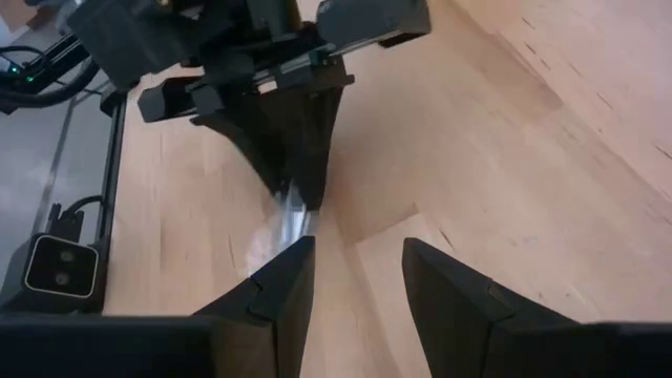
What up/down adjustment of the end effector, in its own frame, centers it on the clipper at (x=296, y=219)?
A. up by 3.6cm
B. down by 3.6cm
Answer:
B
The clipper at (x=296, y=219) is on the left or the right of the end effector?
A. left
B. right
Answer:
A
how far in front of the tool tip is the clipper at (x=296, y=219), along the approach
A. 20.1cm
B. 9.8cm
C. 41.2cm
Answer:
B
